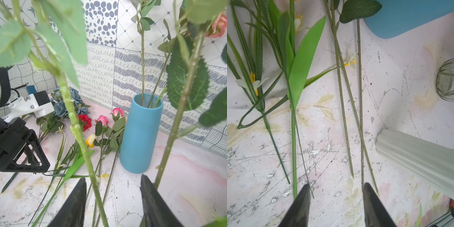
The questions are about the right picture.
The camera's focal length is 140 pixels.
[INFO] the loose stems @ (343, 104) from gripper fingertips: 5.9 in
